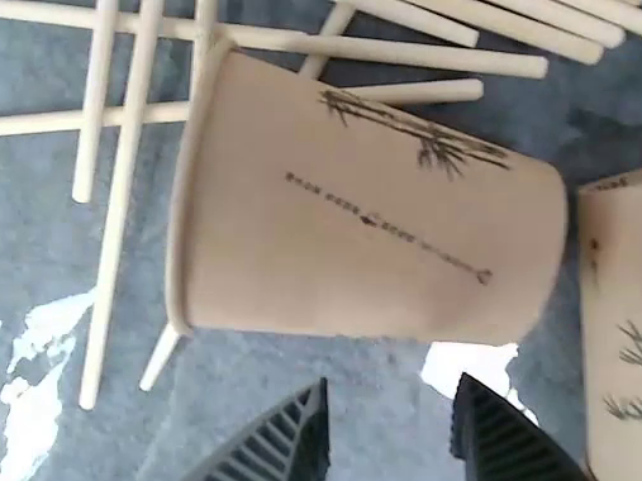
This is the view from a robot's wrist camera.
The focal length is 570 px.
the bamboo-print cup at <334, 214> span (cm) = 9
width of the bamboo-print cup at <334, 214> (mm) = 60
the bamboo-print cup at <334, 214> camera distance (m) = 0.13
